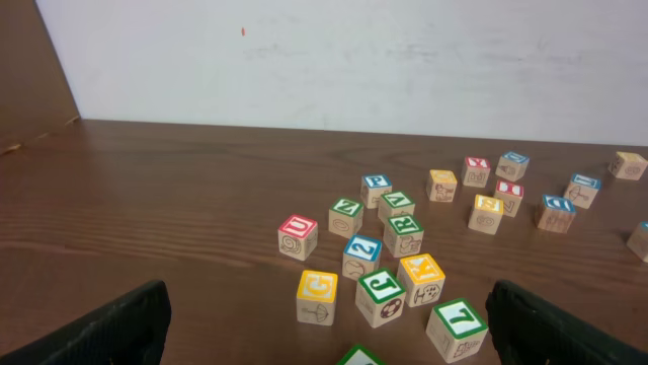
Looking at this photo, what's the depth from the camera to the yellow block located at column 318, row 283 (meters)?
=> 0.268 m.
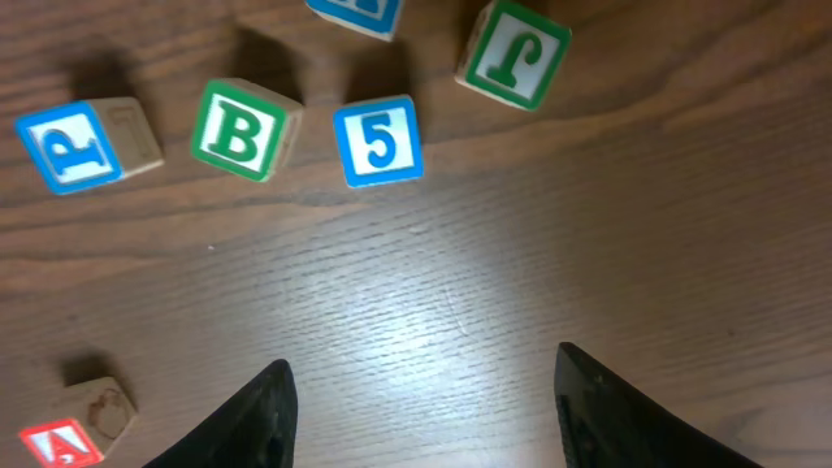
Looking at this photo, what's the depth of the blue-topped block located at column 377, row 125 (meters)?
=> 0.155 m.
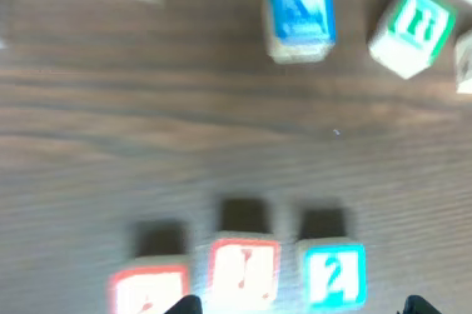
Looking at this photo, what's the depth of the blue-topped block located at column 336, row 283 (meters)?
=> 0.200 m.
